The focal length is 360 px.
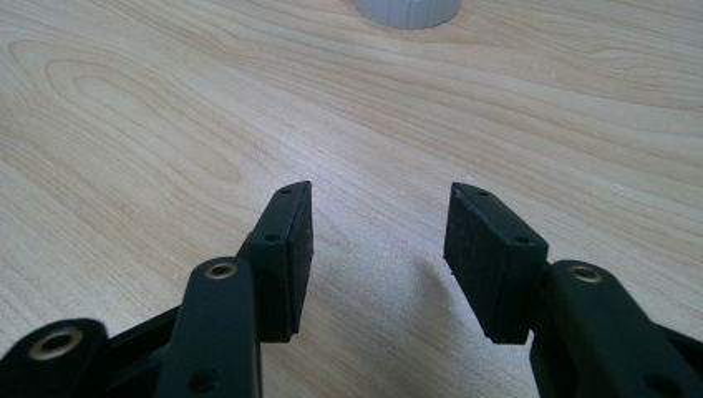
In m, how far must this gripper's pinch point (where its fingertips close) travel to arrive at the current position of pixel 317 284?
0.028

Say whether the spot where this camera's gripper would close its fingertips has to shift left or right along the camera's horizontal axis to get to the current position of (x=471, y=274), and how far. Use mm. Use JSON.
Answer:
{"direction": "right", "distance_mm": 20}

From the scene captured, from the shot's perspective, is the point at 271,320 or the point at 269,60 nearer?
the point at 271,320

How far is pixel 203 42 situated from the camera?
0.180 meters

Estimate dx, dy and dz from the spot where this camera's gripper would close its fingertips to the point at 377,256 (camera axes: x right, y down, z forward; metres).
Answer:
(0.000, 0.012, 0.006)

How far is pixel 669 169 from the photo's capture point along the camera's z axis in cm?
13.6

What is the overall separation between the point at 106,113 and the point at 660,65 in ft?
0.830

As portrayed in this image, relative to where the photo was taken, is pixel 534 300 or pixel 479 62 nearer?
pixel 534 300

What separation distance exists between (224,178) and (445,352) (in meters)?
0.096

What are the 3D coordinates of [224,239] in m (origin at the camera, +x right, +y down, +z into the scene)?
(-0.043, 0.014, 0.121)

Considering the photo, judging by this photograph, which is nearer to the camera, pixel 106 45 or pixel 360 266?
pixel 360 266

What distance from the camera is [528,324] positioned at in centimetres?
7.4

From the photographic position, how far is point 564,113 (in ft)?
0.499

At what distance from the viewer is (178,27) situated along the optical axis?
0.187 metres

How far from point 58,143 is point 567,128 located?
8.19 inches

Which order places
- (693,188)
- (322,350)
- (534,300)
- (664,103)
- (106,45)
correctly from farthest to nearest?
1. (106,45)
2. (664,103)
3. (693,188)
4. (322,350)
5. (534,300)

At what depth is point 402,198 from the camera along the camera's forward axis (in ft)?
0.427

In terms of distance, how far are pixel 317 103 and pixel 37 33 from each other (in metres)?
0.157

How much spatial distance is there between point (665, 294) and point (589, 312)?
8.1cm

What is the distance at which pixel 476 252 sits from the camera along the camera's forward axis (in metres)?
0.083

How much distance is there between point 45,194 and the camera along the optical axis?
0.132 metres

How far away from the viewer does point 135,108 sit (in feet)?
0.509

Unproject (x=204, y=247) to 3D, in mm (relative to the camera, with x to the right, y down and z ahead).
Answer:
(-49, 16, 120)

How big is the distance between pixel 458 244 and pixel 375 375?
43 mm

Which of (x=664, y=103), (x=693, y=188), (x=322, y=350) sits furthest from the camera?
(x=664, y=103)

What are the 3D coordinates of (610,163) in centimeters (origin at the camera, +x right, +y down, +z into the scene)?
(10.0, -1.4, 13.8)

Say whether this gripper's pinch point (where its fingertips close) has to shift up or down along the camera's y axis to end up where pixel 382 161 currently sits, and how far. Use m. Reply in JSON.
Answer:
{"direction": "up", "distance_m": 0.021}
